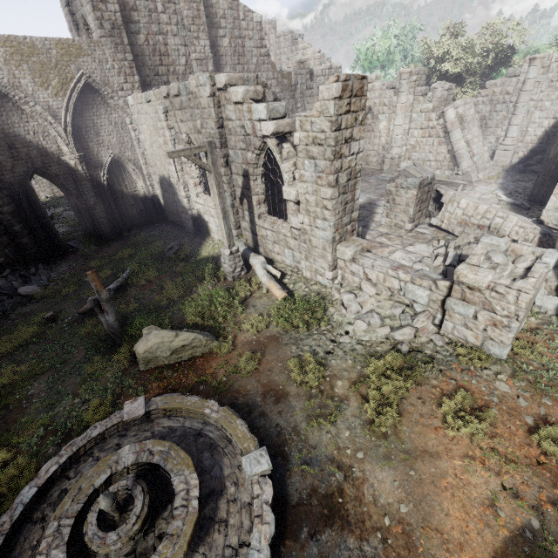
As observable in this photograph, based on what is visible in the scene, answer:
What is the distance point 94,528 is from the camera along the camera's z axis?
11.7 ft

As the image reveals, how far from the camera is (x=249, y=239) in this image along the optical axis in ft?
40.8

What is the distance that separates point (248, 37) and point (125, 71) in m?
9.38

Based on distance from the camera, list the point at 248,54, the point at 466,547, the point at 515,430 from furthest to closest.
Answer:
the point at 248,54 → the point at 515,430 → the point at 466,547

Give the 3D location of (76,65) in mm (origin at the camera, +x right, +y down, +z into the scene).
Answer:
(-10302, -10834, 14180)

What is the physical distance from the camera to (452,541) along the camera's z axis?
12.5 ft

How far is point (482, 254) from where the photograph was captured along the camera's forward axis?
6.12 m

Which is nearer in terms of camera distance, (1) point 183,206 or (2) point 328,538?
(2) point 328,538

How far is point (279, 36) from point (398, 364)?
116 feet

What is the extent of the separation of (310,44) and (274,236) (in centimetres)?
2686

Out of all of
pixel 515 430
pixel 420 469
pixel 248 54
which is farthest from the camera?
pixel 248 54

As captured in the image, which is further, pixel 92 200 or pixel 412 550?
pixel 92 200

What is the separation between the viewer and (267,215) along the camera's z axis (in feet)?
37.2

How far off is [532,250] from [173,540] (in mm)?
8011

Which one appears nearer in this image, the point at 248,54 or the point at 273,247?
the point at 273,247

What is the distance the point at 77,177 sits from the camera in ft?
51.6

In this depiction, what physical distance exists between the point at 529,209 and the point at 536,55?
1128cm

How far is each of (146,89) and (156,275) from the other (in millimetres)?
12700

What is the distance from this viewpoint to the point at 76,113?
14914 mm

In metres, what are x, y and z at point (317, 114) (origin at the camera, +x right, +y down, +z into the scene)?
(0.96, -4.08, 6.93)

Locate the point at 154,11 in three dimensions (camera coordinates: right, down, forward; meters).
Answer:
(-7.01, -15.09, 15.75)

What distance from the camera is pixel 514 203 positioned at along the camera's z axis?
1302cm

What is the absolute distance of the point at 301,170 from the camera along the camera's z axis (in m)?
8.09
